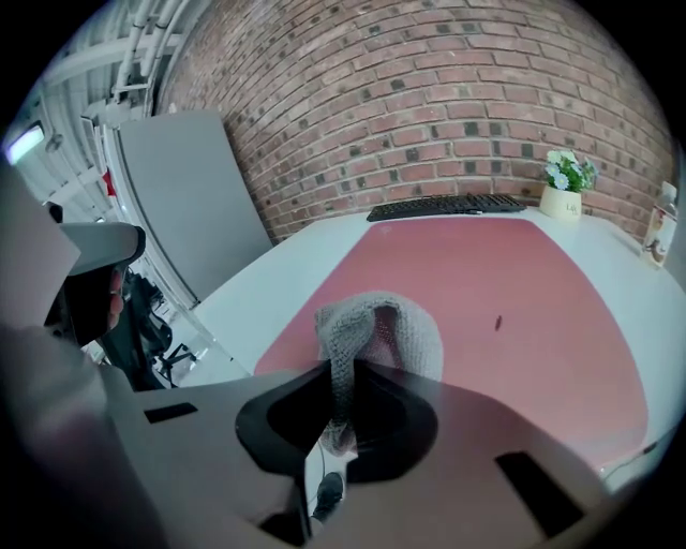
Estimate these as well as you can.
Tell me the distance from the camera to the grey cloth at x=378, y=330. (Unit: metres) Somewhere near 0.097 meters.
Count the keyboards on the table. one
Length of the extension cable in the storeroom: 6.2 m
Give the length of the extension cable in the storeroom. The extension cable in the storeroom is 6.2 m long.
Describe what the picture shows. A gripper holds a grey cloth over a white table with a pink mat, with a keyboard, a potted plant and a bottle near a brick wall.
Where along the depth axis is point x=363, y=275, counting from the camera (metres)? About 0.244 meters from the camera.
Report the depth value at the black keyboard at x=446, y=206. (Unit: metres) Estimated at 0.357 meters.
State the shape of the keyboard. The keyboard is a long, thin rectangle.
